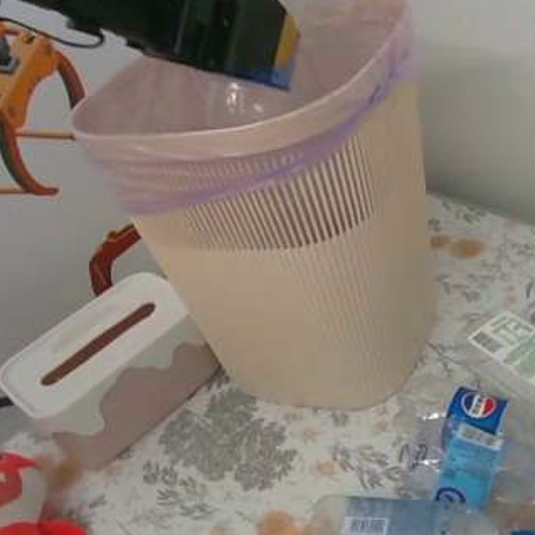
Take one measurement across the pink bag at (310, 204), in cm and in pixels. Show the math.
Actual span ≈ 24.2 cm
Edge pixels: (131, 220), (426, 194)
Span in the image = √((426 − 131)² + (220 − 194)²) = 296 px
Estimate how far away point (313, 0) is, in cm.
58.4
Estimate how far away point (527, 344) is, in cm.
58.7
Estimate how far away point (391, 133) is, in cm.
49.3
